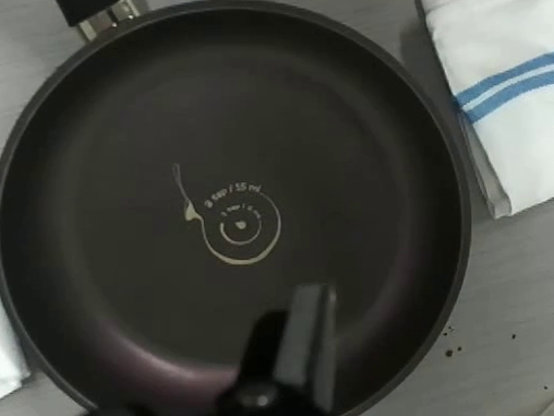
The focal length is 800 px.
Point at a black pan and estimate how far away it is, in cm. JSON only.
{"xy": [229, 167], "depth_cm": 56.2}
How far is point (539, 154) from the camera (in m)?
0.59
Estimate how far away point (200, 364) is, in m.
0.59
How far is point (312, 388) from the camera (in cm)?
12.5
